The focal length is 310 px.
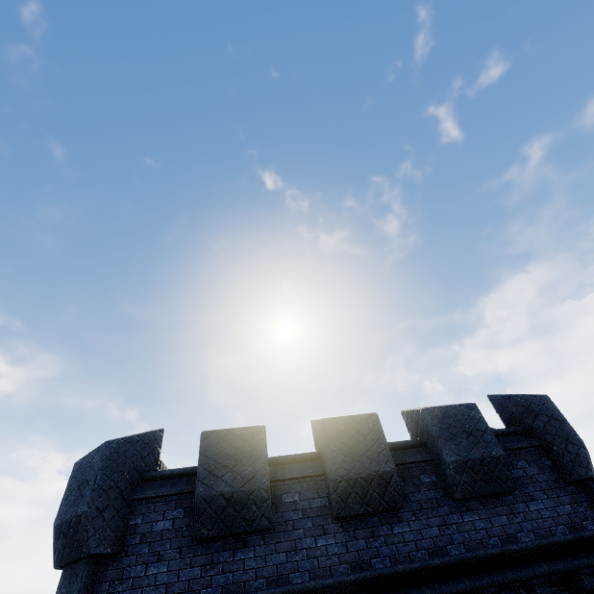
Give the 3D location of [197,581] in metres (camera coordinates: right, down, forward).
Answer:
(-1.69, 4.88, 5.24)

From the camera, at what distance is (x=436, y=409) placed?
7220 mm

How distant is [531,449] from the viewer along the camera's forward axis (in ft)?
23.7

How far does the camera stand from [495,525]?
6107 millimetres

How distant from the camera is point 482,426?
701cm

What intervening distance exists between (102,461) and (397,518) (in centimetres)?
586

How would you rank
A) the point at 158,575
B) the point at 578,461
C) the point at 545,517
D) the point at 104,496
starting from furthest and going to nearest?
the point at 578,461 > the point at 545,517 > the point at 104,496 > the point at 158,575

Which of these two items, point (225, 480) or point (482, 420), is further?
point (482, 420)

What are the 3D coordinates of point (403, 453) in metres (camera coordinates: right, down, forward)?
(2.41, 3.57, 6.98)

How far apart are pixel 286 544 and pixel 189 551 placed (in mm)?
1741

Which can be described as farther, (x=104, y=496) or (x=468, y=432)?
(x=468, y=432)

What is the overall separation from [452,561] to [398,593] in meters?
1.14

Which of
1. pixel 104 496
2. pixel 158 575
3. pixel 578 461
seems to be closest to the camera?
pixel 158 575

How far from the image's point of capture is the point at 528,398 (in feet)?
25.7

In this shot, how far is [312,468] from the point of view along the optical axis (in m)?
6.56

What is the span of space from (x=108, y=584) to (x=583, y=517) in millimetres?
9094

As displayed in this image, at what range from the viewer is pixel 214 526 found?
5.52 metres

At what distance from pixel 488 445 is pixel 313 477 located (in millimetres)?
3868

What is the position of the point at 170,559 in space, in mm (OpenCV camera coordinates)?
(-2221, 4651, 5410)

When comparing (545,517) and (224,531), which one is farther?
(545,517)

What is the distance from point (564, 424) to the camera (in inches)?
282

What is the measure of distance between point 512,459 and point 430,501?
7.66 feet

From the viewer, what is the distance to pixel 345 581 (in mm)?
5329
